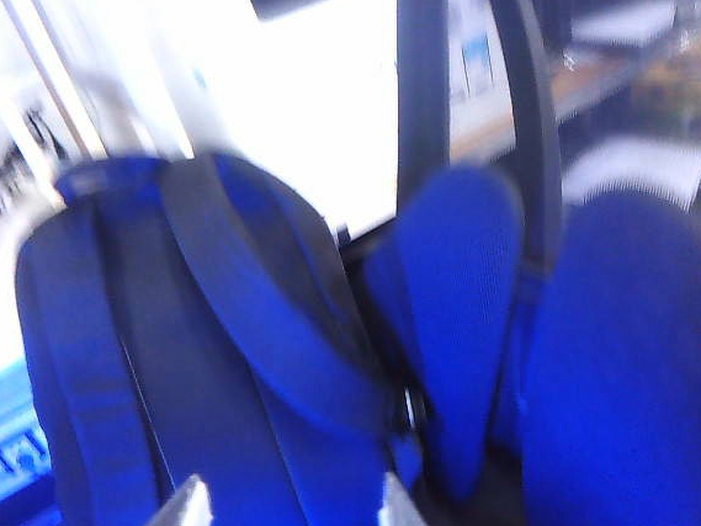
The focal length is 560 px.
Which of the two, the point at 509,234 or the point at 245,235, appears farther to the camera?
the point at 245,235

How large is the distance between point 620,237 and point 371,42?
1.536 feet

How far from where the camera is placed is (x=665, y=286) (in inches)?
11.92

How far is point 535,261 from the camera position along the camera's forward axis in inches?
18.25

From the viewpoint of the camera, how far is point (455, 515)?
23.29 inches

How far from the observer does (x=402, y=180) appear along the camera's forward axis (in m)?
0.603

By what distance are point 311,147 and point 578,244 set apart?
0.416 m

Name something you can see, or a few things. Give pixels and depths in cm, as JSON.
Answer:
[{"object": "backpack", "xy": [196, 364], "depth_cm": 53.4}]

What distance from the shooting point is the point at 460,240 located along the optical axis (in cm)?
45.2

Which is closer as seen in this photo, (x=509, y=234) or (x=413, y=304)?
(x=509, y=234)

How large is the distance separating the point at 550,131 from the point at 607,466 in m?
0.293

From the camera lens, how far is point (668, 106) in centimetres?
99.5

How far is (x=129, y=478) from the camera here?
1.660 ft

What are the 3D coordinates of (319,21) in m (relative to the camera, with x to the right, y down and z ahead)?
(-0.036, -0.279, 0.649)

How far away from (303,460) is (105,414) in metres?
0.186

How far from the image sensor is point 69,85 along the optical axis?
2.041ft

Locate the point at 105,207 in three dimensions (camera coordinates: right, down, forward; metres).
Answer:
(-0.240, -0.054, 0.550)

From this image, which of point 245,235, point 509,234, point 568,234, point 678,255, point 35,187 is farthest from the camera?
point 35,187
